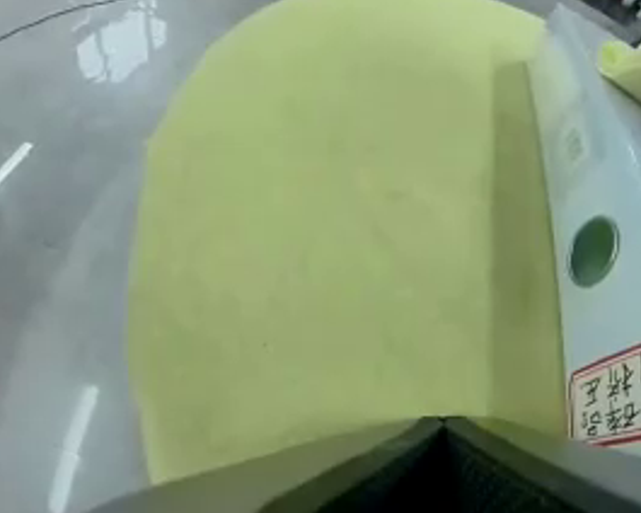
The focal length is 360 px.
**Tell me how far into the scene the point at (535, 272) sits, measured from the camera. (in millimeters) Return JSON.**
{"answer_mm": 128}

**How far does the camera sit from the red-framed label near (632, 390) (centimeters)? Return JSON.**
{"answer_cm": 7.8}

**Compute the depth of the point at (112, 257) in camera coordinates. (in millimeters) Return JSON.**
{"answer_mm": 926}

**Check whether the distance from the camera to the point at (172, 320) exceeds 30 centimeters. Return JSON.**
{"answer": false}

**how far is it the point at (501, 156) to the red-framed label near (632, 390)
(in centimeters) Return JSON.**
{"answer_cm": 12.1}

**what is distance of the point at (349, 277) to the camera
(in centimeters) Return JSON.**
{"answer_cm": 12.9}

